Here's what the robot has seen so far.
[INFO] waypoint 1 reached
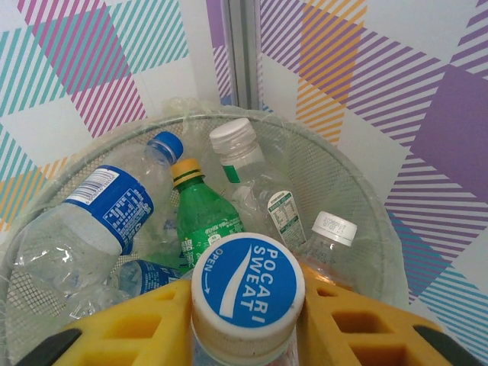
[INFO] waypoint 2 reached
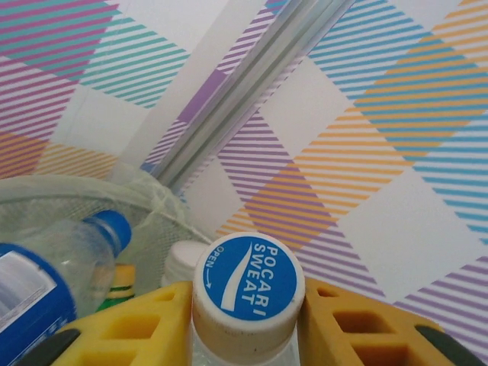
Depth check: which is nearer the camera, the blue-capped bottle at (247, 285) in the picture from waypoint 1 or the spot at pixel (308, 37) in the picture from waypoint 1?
The blue-capped bottle at (247, 285) in the picture from waypoint 1 is the nearer one.
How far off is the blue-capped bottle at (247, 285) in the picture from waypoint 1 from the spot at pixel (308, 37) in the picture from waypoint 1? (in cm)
About 33.9 centimetres apart.
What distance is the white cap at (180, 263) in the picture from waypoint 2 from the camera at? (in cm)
The camera is 20.6 centimetres from the white cap at (180, 263) in the picture from waypoint 2.
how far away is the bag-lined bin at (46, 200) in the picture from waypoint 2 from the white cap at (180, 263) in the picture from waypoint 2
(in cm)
Roughly 9.1 centimetres.
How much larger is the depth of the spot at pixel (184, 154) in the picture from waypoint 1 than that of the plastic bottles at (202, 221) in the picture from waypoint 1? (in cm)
4.6 centimetres more distance.
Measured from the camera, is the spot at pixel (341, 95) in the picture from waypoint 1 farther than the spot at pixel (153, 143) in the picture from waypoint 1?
yes
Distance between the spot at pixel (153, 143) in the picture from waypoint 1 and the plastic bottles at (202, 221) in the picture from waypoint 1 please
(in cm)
It comes to 8.4 centimetres.
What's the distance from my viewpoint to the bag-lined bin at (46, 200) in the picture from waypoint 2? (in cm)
The camera is 17.3 centimetres from the bag-lined bin at (46, 200) in the picture from waypoint 2.
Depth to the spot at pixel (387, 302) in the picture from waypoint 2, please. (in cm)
Somewhere near 26.5 centimetres.
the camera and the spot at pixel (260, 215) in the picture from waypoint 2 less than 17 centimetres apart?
no
